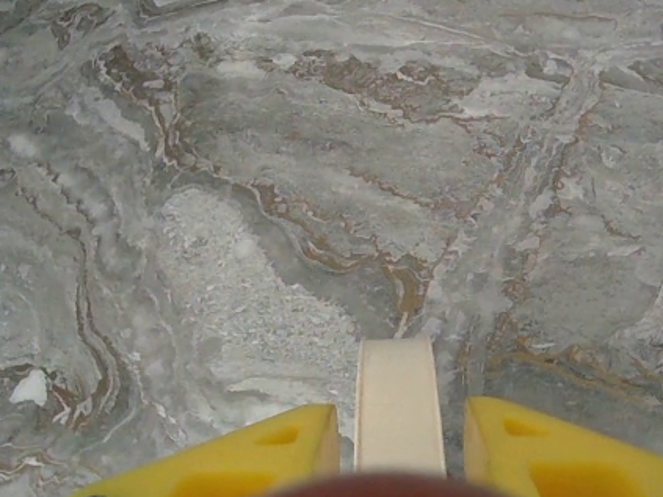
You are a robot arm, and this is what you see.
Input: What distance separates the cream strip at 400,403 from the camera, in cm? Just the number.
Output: 16.2
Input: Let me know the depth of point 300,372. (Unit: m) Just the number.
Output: 0.290
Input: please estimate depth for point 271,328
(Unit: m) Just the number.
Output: 0.305
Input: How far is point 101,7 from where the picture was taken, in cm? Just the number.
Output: 48.4
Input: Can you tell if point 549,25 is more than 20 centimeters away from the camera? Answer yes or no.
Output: yes
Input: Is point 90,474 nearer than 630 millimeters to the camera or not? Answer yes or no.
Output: yes
